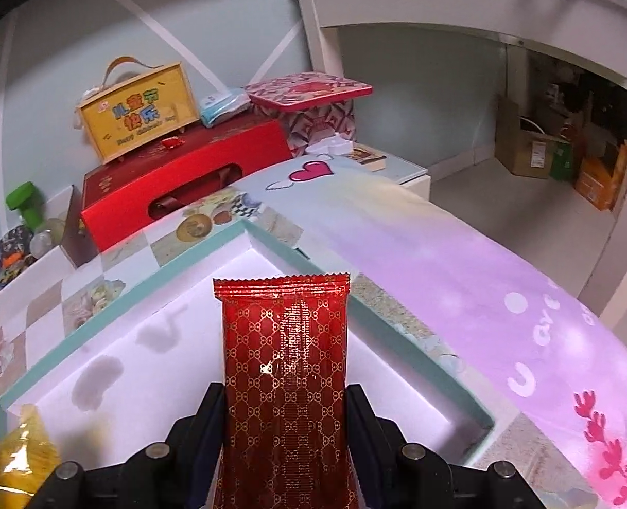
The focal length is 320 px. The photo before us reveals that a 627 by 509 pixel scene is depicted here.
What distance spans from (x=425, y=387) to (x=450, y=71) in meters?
1.23

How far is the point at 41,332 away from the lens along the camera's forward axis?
0.23 metres

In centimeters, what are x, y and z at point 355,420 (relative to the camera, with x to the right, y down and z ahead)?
(1.4, 5.2, 9.0)

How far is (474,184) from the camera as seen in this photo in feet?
3.88

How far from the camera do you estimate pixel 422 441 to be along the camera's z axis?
131 mm

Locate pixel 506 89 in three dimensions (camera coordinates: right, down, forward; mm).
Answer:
(968, -865, 1209)

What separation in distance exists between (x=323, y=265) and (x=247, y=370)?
12.7 centimetres

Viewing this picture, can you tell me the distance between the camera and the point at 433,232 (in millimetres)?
256

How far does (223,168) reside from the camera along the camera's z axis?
1.462ft

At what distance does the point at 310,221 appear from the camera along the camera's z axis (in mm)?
286

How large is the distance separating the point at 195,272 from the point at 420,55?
104.5 cm

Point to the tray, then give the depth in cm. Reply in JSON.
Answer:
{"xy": [86, 337], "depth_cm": 19.7}

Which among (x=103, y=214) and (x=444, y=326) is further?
(x=103, y=214)

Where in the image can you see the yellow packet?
(19, 465)

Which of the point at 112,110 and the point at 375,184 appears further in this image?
the point at 112,110

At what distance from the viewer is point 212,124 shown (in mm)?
500

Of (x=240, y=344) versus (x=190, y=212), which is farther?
(x=190, y=212)

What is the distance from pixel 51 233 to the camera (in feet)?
1.18

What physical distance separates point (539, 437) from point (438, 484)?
10.3 centimetres

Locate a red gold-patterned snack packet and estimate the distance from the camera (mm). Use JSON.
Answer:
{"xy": [284, 408], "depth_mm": 99}
